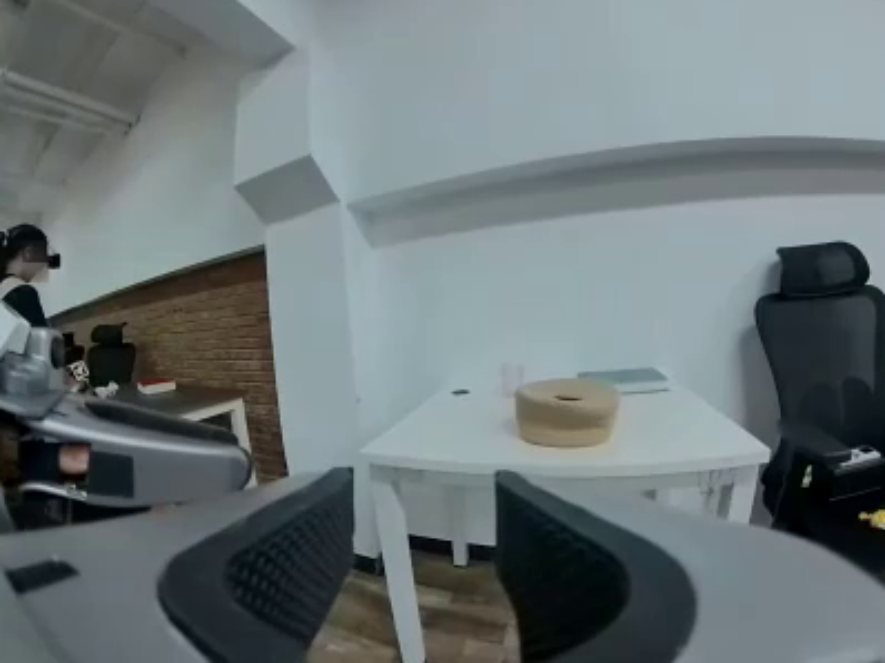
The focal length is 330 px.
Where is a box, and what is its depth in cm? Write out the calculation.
Position in the image: (568, 412)
Edge pixels: (516, 413), (617, 413)
Apparent size = 617 - 516 = 101 px
True size ≈ 20.1 cm
Depth = focal length * true size / apparent size = 330 * 20.1 / 101 = 65.7 cm
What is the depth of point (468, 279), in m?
1.211
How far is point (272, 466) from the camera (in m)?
1.668
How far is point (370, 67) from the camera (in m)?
1.168
